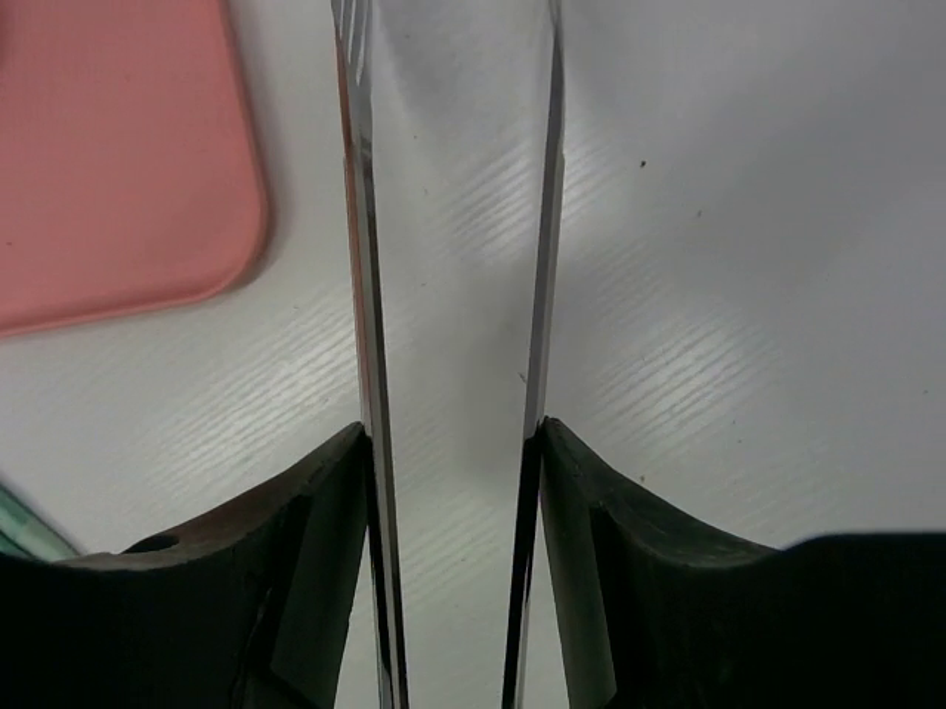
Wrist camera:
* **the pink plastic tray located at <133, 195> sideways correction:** Left by 4.7 inches.
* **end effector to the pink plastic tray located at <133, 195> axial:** 4.0 inches.
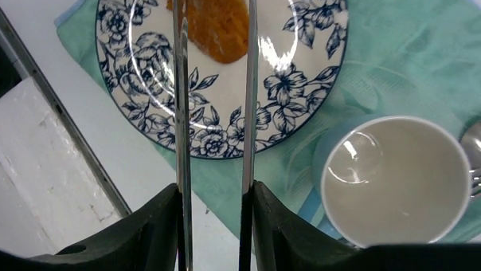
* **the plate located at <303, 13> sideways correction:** Right by 2.7 inches.
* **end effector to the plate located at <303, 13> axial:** 6.8 inches.
